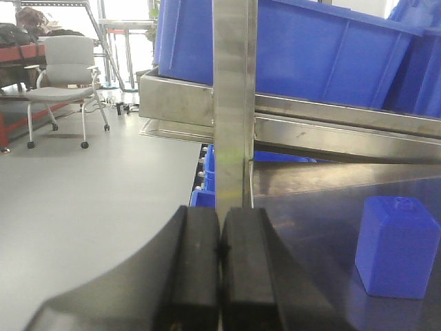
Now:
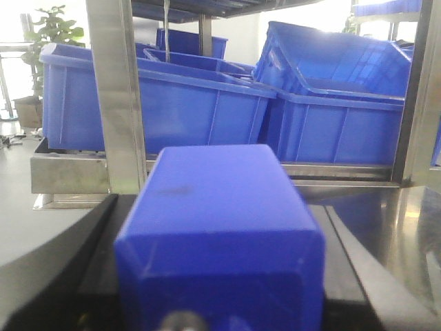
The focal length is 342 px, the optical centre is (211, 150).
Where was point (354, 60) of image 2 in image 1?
out of view
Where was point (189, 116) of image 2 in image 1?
[308, 51]
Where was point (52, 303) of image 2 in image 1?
on the gripper
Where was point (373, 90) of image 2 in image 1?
out of view
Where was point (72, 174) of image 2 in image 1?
[178, 100]
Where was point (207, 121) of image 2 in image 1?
[329, 60]
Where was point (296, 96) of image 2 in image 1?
out of view
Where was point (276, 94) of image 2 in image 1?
[423, 31]
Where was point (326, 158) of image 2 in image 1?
out of view
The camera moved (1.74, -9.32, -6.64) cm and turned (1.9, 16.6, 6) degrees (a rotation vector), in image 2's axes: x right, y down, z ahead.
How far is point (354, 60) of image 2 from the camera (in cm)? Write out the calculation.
Same point in image 1: out of view, so can't triangulate
Estimated depth ≈ 106.6 cm
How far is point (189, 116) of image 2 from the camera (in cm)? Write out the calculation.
Same point in image 1: (308, 51)
Lens distortion: small
Corrected for the turn = (308, 51) rotated by (-1.9, -16.6, -6) degrees = (196, 62)
Disparity in y = 62 − 116 = -54 px
Pixels from centre = 62 − 150 = -88 px
Depth = (focal length × move down − pixels from centre × move ahead) ÷ disparity = (342 × (-9.32) − (-88) × (-6.64)) ÷ (-54) = (-3187.44 − 584.32) ÷ (-54) = -3771.76 ÷ (-54) = 69.8 cm
